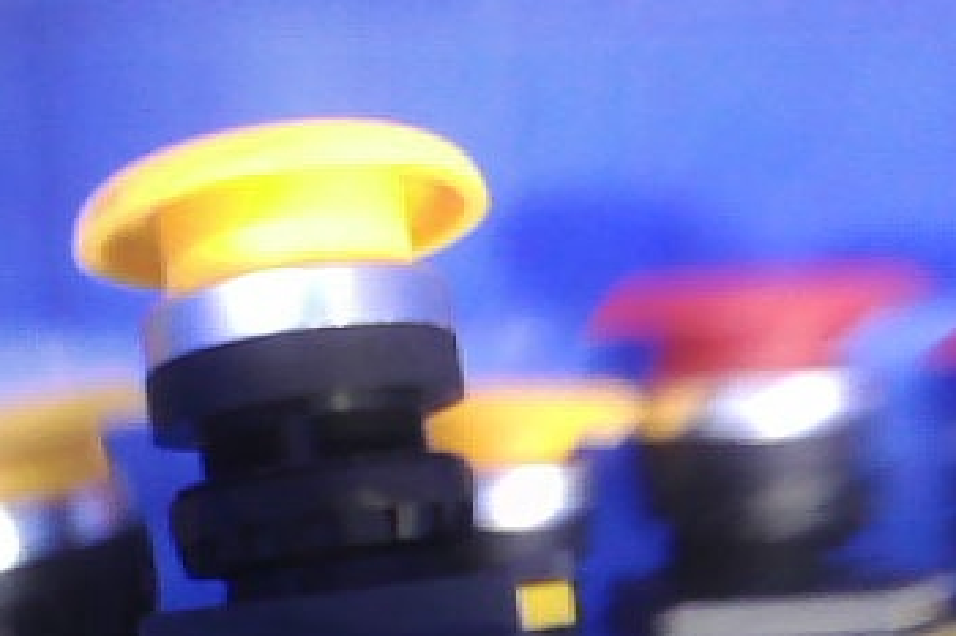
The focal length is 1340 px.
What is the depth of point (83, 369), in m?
0.189
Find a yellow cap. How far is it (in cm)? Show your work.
Pixel: (217, 208)
Opposite edges: (74, 230), (479, 172)
Apparent size = √((479 - 74)² + (230 - 172)²) = 409 px
Physical size ≈ 4.0 cm
Depth = focal length · physical size / apparent size = 1340 · 4.0 / 409 = 13.1 cm
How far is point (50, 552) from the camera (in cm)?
15.8
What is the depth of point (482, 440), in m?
0.161
